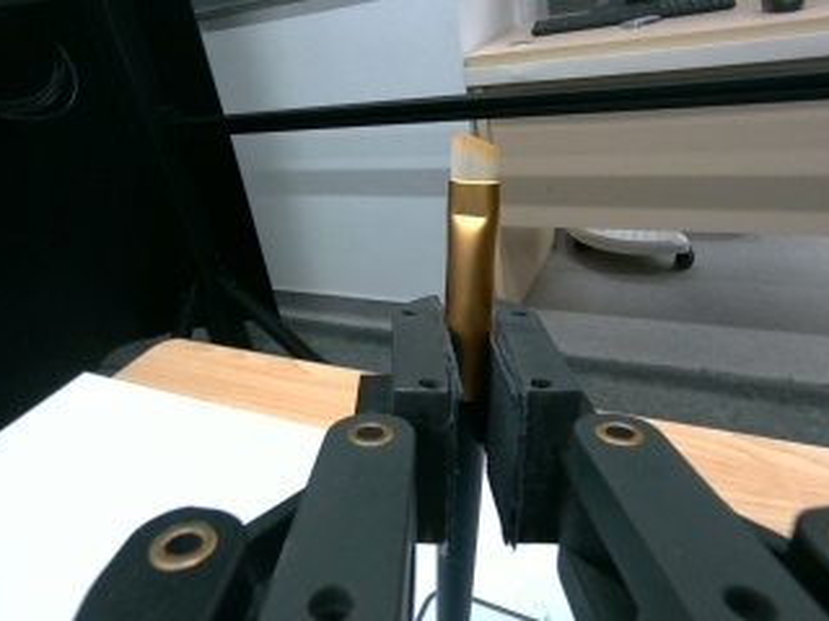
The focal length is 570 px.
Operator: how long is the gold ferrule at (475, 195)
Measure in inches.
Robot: 1.5
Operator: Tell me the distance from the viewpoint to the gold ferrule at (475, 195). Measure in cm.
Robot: 9.2
